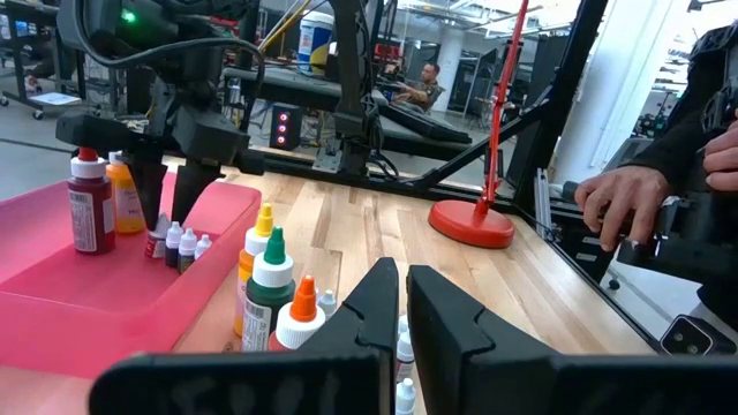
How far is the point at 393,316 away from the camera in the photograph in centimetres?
7.2

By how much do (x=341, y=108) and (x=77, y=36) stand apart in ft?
1.497

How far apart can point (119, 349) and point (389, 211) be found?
462 millimetres

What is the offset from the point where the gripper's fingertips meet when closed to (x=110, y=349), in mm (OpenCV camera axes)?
(-191, 77, 145)

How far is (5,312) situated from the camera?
0.244 metres

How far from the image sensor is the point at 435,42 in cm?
415.7

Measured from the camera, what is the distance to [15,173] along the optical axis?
2.260 m

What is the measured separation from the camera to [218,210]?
477 millimetres

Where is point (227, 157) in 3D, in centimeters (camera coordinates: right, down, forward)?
(-13.3, -4.9, 34.3)

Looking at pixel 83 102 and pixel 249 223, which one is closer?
pixel 249 223

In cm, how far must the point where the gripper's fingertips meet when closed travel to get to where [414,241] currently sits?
46.5

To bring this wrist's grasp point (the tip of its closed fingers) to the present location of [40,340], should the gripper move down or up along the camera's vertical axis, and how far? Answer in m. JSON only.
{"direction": "down", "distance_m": 0.070}

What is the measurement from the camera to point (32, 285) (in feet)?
1.132

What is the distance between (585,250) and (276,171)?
66.3 centimetres

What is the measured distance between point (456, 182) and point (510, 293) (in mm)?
370

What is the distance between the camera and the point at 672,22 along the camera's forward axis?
3036 millimetres

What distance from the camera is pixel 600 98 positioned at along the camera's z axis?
340.7cm

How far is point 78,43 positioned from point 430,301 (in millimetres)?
350

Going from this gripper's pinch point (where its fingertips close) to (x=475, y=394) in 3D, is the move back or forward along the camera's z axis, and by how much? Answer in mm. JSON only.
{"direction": "back", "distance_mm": 53}

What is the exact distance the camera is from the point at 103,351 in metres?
0.255

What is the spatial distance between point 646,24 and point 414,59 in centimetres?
212.3

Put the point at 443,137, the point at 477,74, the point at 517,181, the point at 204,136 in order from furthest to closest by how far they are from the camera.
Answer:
the point at 477,74
the point at 443,137
the point at 517,181
the point at 204,136

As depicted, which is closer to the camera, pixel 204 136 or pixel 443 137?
pixel 204 136

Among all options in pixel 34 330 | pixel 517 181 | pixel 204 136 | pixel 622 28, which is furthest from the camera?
pixel 622 28

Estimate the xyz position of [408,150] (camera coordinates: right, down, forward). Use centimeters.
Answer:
(9.3, -15.3, 95.0)

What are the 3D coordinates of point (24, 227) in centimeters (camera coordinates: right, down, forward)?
(-34.7, 1.7, 36.8)
